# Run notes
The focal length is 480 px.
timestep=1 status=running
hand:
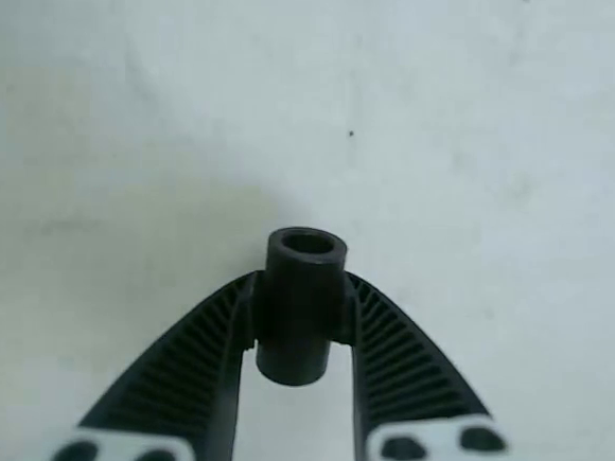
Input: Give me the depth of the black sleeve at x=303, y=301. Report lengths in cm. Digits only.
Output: 11.4
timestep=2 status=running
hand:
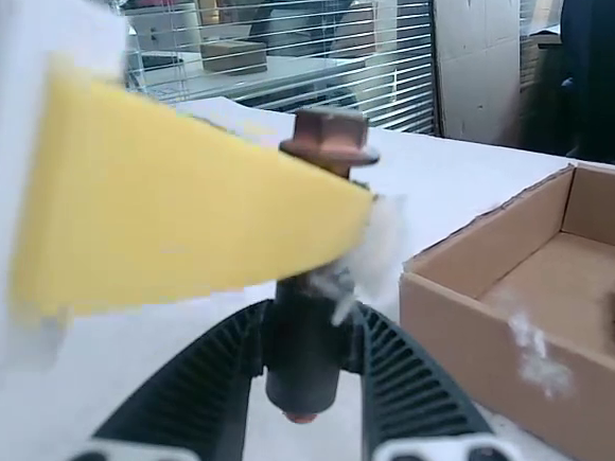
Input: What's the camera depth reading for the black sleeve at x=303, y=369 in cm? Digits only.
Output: 11.2
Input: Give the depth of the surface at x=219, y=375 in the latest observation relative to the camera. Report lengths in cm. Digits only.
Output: 9.5
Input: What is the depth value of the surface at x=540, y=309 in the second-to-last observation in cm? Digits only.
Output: 13.7
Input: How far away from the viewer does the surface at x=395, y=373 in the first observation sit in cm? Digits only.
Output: 9.3
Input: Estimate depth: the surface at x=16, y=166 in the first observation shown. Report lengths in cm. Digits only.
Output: 13.0
